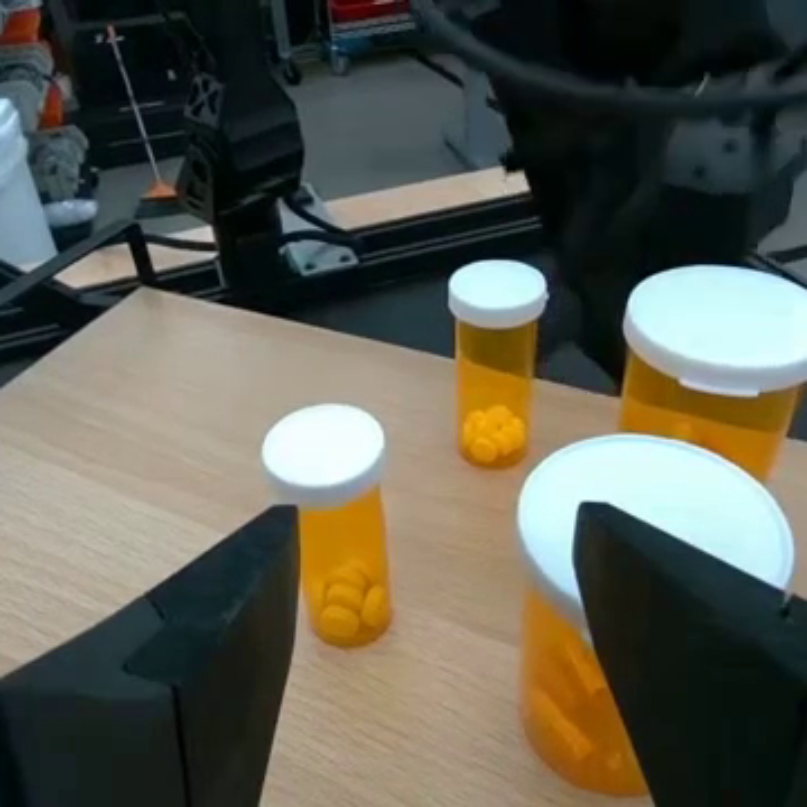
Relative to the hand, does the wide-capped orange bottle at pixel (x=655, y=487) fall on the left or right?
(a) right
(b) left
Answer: (a)
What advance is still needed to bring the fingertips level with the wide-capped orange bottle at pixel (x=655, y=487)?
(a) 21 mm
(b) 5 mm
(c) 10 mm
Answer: (a)
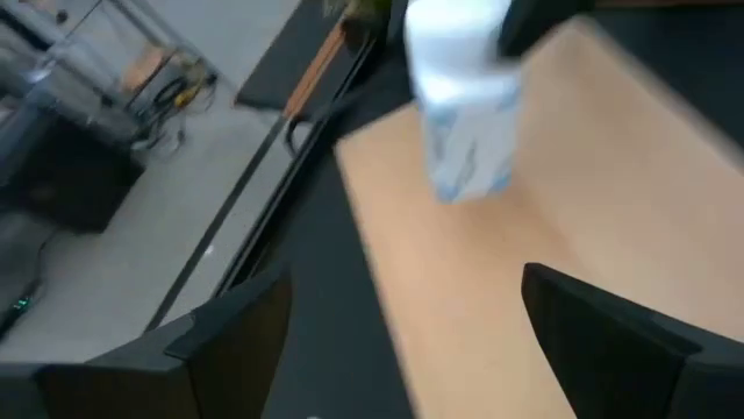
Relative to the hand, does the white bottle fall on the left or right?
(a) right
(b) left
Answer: (a)
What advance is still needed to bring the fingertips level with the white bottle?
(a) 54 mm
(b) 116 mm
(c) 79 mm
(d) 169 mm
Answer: (a)
